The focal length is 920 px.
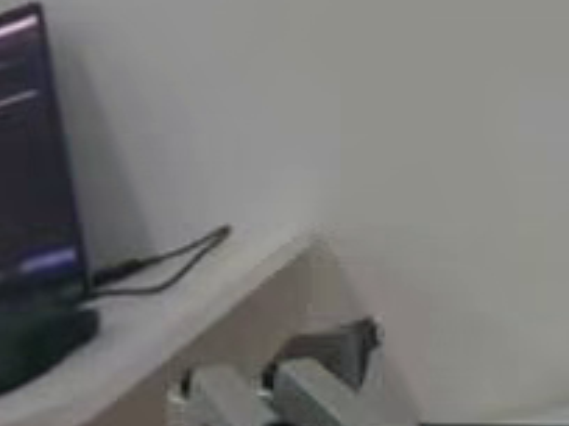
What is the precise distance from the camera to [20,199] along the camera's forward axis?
2.931 feet

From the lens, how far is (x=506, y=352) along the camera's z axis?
2.573ft

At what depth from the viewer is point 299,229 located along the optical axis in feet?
2.689

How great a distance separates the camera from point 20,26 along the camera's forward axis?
0.889 m

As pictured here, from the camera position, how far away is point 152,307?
2.326 feet

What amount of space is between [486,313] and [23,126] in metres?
0.442

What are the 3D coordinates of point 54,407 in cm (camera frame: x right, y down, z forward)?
(-11.5, 10.0, 54.0)

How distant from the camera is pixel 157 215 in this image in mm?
900

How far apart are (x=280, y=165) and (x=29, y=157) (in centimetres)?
22.2

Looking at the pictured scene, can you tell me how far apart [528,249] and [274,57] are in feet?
0.903

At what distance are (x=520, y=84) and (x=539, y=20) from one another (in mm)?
55

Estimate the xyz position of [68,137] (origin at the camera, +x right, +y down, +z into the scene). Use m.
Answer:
(-0.192, -0.072, 0.922)

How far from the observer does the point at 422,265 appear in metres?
0.800

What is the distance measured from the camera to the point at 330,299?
0.844m

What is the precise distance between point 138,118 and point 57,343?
30.1 cm

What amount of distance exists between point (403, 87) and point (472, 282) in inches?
6.97

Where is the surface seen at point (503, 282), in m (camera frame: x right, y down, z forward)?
(0.184, 0.061, 0.772)

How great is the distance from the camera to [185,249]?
0.880 metres
